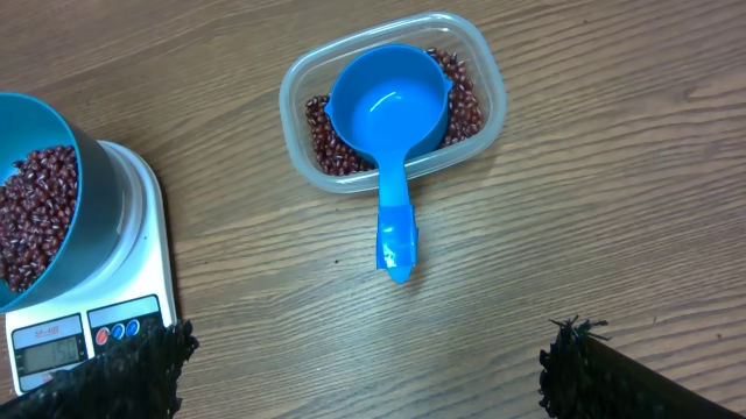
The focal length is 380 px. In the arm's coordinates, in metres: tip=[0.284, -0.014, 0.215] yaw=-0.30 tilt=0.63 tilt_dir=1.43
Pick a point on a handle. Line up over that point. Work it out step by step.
Handle: at (394, 221)
Going straight down, the gripper lands at: (401, 301)
Gap right in the picture ≈ -0.001 m
Gap up in the picture ≈ 0.054 m
Picture right, in the arm's axes = (cos(yaw), sin(yaw)) = (cos(-0.30), sin(-0.30)) = (0.955, -0.296)
Picture up, in the arm's axes = (-sin(yaw), cos(yaw)) = (0.296, 0.955)
Move = gap right × picture right + gap up × picture up = -0.001 × (0.955, -0.296) + 0.054 × (0.296, 0.955) = (0.015, 0.052) m
Goal = tip + move = (0.284, -0.014) + (0.015, 0.052) = (0.299, 0.038) m
Length of the move = √(0.015² + 0.052²) = 0.054 m
Lined up already (within 0.02 m)? 0.054 ≥ 0.02, so no
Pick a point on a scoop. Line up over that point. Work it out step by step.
Scoop: at (391, 105)
Going straight down, the gripper lands at: (401, 301)
Gap right in the picture ≈ -0.007 m
Gap up in the picture ≈ 0.160 m
Picture right, in the arm's axes = (cos(yaw), sin(yaw)) = (cos(-0.30), sin(-0.30)) = (0.955, -0.296)
Picture up, in the arm's axes = (-sin(yaw), cos(yaw)) = (0.296, 0.955)
Move = gap right × picture right + gap up × picture up = -0.007 × (0.955, -0.296) + 0.160 × (0.296, 0.955) = (0.041, 0.155) m
Goal = tip + move = (0.284, -0.014) + (0.041, 0.155) = (0.325, 0.141) m
Length of the move = √(0.041² + 0.155²) = 0.160 m
Lined up already (within 0.02 m)? 0.160 ≥ 0.02, so no
